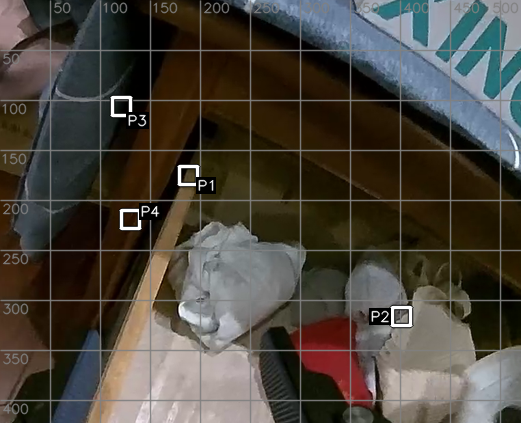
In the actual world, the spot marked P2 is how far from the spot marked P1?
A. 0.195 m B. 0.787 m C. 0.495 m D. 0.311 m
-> A
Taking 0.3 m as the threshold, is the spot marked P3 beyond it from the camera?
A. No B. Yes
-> A
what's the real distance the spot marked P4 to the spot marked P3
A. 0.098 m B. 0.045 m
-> A
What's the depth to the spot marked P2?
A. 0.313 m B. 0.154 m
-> A
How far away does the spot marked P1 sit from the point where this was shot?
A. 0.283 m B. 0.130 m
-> A
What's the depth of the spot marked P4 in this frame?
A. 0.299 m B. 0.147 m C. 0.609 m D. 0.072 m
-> A
